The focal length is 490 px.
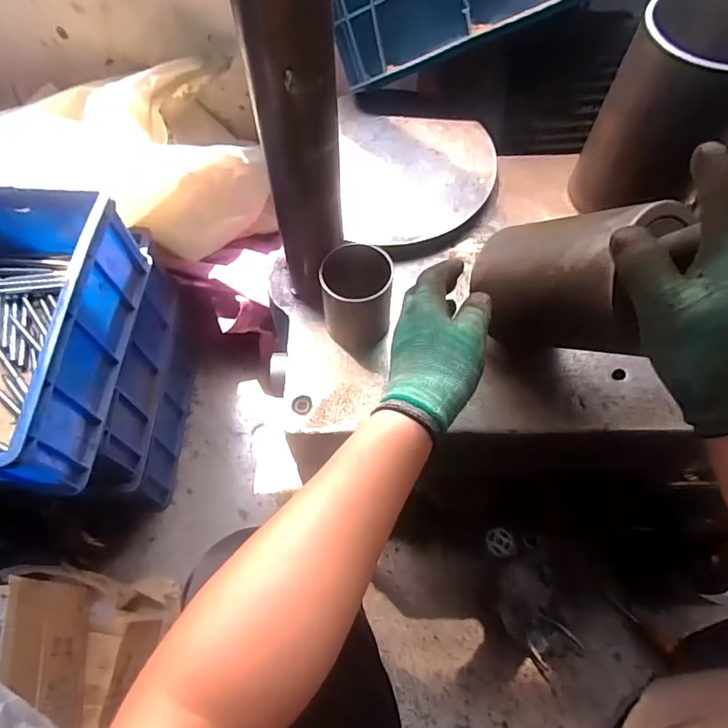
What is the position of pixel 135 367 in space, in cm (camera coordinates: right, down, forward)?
(-36.7, 1.0, 75.8)

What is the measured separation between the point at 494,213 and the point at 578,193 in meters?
0.098

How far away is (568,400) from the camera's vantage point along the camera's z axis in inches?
19.80

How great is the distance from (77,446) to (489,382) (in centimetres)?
52.1

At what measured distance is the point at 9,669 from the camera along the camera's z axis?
0.488 meters

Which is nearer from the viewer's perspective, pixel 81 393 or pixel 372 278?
pixel 372 278

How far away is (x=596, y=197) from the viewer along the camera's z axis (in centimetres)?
58.8

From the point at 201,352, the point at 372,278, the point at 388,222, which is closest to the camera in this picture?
the point at 372,278

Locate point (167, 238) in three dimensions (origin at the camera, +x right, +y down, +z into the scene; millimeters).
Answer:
(-348, -212, 861)

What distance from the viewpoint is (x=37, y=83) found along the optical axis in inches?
37.34

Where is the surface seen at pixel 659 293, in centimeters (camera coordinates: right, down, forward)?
(17.7, -3.9, 31.5)

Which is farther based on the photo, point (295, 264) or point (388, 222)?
point (388, 222)

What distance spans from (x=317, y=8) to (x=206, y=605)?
0.377m

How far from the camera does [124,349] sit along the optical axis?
2.320 ft

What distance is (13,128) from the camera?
0.770 meters

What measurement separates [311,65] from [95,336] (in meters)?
0.460

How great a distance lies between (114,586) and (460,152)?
0.800 m

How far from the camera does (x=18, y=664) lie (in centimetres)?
50.7

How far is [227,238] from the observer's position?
89.4 centimetres

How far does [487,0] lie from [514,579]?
0.802 m

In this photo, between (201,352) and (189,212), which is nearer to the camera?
(189,212)

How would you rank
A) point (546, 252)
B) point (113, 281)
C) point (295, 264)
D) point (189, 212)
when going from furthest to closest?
point (189, 212) > point (113, 281) > point (295, 264) > point (546, 252)

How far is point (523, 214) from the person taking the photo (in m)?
0.616
